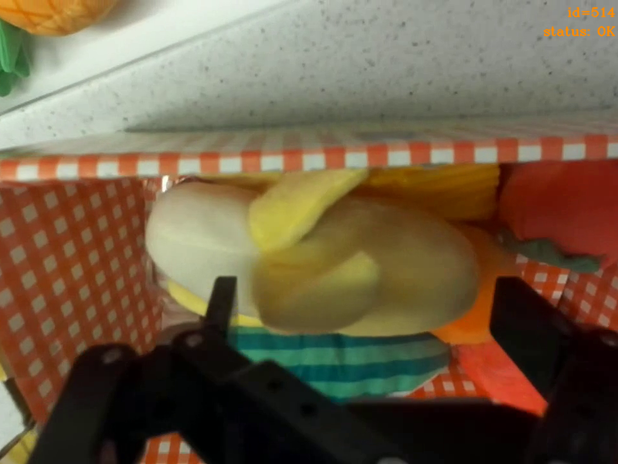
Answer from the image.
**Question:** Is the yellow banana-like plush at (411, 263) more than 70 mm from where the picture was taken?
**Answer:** Yes.

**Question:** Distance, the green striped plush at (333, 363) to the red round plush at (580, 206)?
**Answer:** 116 mm.

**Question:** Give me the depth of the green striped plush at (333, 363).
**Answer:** 214 mm.

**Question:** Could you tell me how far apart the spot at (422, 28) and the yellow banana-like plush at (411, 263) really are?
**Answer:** 100 mm.

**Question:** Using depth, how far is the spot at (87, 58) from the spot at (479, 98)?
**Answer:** 282 mm.

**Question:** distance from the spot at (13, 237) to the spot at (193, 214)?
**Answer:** 61 mm.

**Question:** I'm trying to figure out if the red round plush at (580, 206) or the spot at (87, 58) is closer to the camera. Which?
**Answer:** The red round plush at (580, 206).

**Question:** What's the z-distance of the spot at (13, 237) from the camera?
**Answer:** 152 mm.

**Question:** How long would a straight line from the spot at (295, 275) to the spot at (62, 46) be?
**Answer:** 294 mm.

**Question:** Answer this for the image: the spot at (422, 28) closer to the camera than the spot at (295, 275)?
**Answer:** No.

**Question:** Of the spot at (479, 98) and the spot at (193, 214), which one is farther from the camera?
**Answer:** The spot at (479, 98).

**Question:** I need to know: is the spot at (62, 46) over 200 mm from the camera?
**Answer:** Yes.

